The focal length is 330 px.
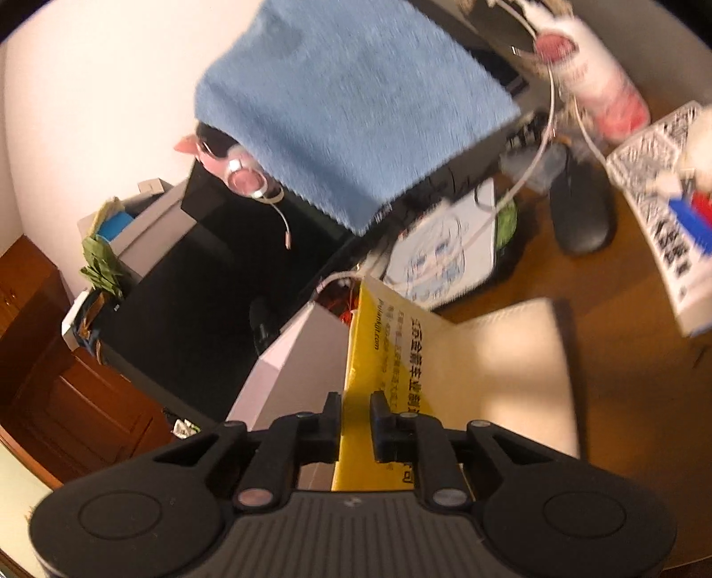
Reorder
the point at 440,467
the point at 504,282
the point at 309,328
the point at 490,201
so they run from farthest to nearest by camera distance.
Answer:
the point at 309,328
the point at 490,201
the point at 504,282
the point at 440,467

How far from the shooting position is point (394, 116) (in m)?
0.381

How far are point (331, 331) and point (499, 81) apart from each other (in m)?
0.398

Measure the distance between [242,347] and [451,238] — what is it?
465mm

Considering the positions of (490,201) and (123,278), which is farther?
(123,278)

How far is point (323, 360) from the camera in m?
0.399

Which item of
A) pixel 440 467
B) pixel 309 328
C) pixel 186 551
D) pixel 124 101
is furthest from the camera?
pixel 124 101

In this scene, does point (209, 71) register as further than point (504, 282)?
Yes

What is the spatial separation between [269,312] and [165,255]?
272 mm

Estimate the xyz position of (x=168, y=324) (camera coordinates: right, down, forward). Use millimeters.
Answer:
(-367, 1, 581)

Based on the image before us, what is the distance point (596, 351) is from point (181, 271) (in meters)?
0.707

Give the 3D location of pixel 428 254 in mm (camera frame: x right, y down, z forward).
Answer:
(95, -89, 414)

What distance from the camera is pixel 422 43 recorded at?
0.296m

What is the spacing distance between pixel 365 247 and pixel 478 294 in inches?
12.26

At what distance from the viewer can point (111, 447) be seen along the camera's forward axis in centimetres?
172.6

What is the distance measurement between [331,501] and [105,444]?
2526mm

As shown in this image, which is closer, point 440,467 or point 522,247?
point 440,467

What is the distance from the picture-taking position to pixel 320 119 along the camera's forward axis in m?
0.408

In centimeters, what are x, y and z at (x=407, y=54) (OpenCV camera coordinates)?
(6.7, -34.2, 31.3)

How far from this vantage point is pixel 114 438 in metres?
1.771

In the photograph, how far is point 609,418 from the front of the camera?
0.458 ft

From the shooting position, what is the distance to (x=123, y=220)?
631mm

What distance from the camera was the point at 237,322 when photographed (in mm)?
664
